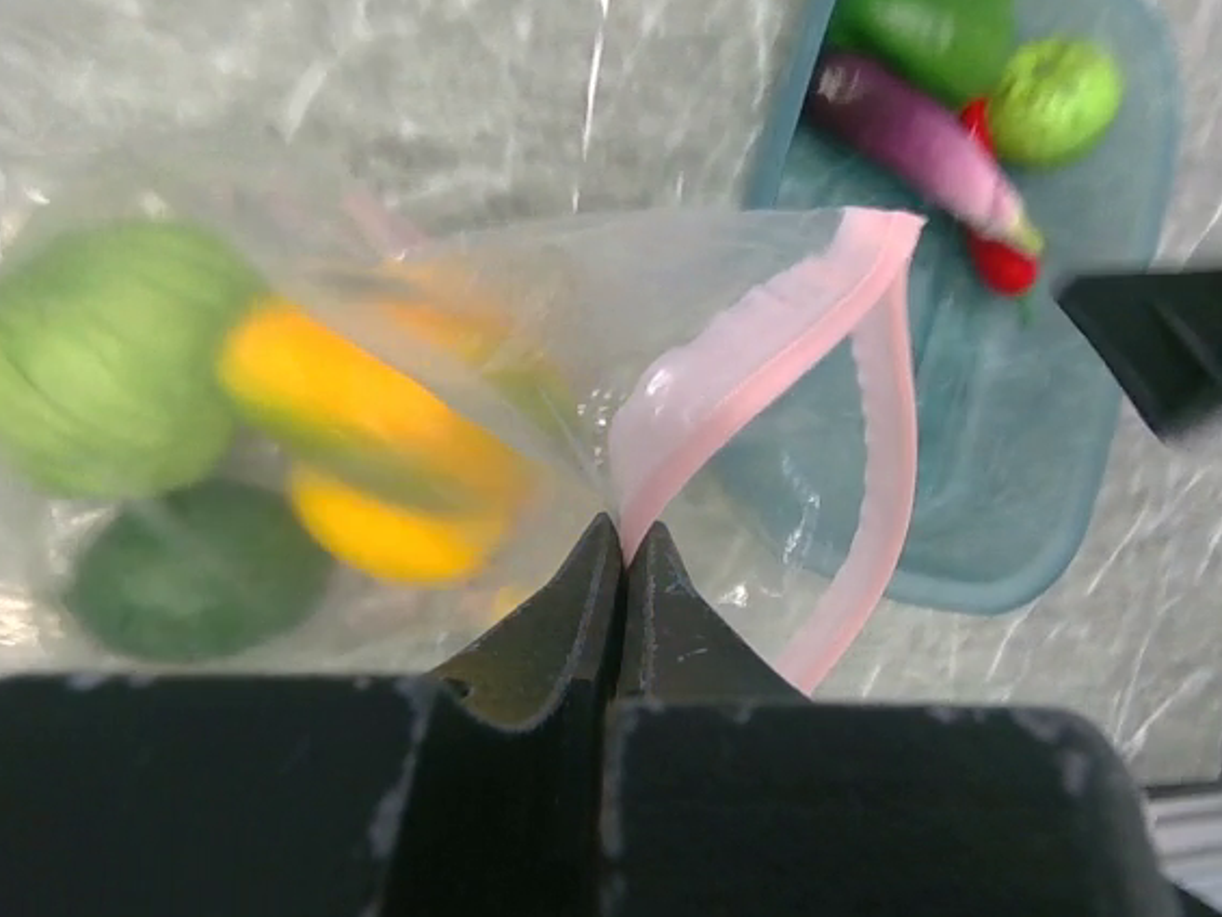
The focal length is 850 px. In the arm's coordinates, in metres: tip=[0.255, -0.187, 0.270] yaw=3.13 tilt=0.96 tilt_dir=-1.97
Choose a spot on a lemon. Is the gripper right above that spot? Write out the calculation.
Lemon: at (390, 528)
Where the gripper would land: (428, 476)
Error right in the image ≈ -0.009 m
Error up in the image ≈ -0.021 m
Image right, in the arm's axes = (cos(yaw), sin(yaw)) = (cos(3.13), sin(3.13)) = (-1.000, 0.012)
Image up, in the arm's axes = (-sin(yaw), cos(yaw)) = (-0.012, -1.000)
Move = error right × image right + error up × image up = -0.009 × (-1.000, 0.012) + (-0.021) × (-0.012, -1.000) = (0.009, 0.021) m
Goal = tip + move = (0.255, -0.187) + (0.009, 0.021) = (0.264, -0.166) m
Length of the move = √(0.009² + 0.021²) = 0.023 m
Lined up (within 0.02 m)? 0.023 ≥ 0.02, so no
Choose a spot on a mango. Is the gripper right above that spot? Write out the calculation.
Mango: at (338, 388)
Where the gripper would land: (428, 476)
Error right in the image ≈ -0.028 m
Error up in the image ≈ 0.030 m
Image right, in the arm's axes = (cos(yaw), sin(yaw)) = (cos(3.13), sin(3.13)) = (-1.000, 0.012)
Image up, in the arm's axes = (-sin(yaw), cos(yaw)) = (-0.012, -1.000)
Move = error right × image right + error up × image up = -0.028 × (-1.000, 0.012) + 0.030 × (-0.012, -1.000) = (0.028, -0.030) m
Goal = tip + move = (0.255, -0.187) + (0.028, -0.030) = (0.283, -0.217) m
Length of the move = √(0.028² + (-0.030)²) = 0.041 m
Lined up (within 0.02 m)? 0.041 ≥ 0.02, so no
